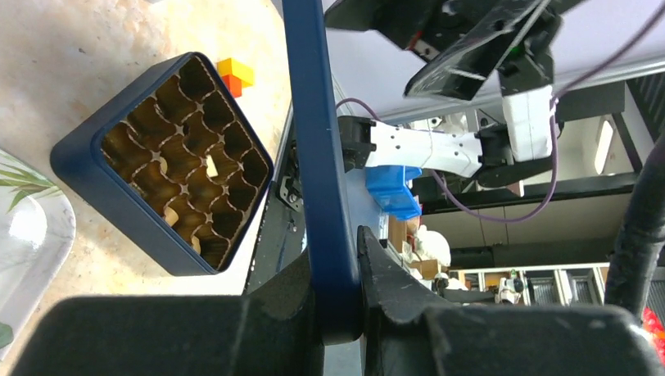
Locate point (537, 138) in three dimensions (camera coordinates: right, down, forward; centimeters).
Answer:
(30.4, -7.4, 51.1)

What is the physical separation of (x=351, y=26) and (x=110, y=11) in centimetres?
25.5

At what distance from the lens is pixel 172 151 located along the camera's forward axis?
14.93 inches

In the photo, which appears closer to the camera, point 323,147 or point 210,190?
point 323,147

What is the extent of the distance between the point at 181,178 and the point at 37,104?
13.0cm

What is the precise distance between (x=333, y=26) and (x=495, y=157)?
40.5cm

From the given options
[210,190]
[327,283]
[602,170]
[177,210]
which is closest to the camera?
[327,283]

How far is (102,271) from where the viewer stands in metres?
0.33

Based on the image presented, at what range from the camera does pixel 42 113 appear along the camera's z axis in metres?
0.30

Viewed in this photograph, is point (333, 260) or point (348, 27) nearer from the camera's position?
point (333, 260)

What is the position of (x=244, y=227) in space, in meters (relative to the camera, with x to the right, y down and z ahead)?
(-0.105, 0.047, 0.426)

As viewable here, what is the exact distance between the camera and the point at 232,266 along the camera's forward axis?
479 millimetres

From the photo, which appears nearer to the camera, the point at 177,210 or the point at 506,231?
the point at 177,210

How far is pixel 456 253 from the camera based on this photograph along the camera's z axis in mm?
4510

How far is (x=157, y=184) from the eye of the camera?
35.7 cm

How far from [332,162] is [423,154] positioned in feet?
1.69

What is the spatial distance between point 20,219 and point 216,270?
16.8 cm

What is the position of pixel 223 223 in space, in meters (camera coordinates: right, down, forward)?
(-0.131, 0.042, 0.429)

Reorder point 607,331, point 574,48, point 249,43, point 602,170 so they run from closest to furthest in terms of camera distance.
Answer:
point 607,331 → point 249,43 → point 574,48 → point 602,170

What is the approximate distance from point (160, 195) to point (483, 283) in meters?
3.85

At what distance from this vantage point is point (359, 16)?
305 mm

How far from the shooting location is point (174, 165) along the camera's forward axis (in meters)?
0.39

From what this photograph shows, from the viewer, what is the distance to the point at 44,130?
298mm
